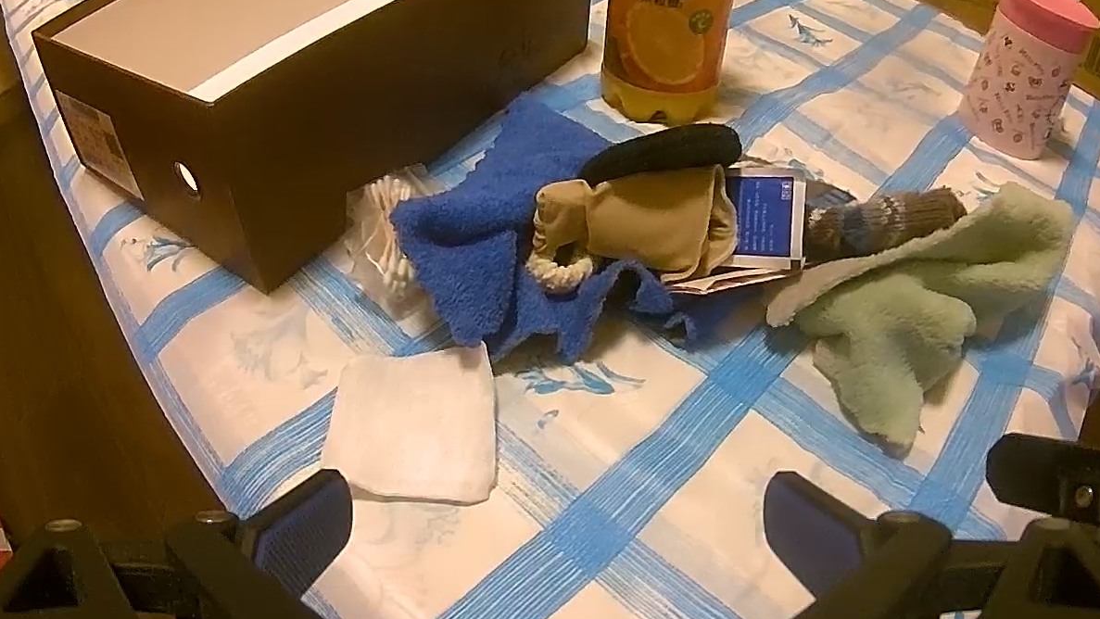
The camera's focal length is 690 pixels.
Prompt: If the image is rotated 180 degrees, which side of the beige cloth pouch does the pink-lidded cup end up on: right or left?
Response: left

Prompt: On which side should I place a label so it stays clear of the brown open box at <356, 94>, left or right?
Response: right

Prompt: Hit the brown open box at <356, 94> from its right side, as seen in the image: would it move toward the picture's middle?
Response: no

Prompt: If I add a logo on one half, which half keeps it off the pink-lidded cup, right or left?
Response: left

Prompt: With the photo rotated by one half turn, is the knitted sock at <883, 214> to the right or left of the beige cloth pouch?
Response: left

